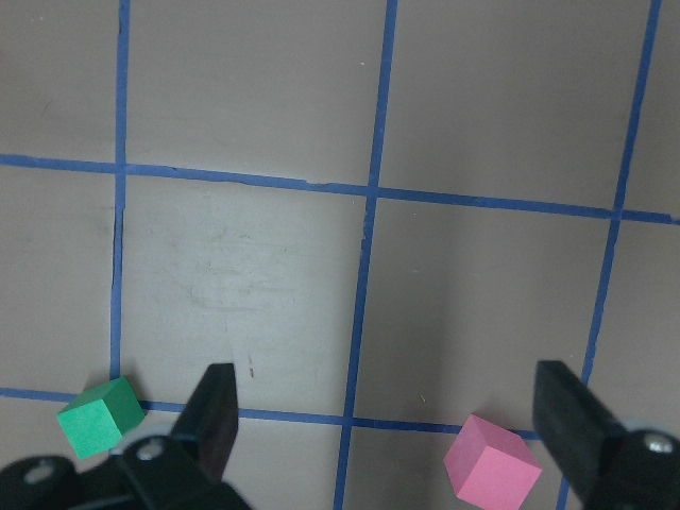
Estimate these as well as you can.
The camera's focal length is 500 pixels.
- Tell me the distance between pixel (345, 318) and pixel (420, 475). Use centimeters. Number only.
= 18.9
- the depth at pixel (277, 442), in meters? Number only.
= 0.511
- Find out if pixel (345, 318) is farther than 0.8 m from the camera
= No.
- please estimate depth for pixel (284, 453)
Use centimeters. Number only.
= 51.3
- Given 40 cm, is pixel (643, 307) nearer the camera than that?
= No.
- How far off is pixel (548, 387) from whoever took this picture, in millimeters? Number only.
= 133
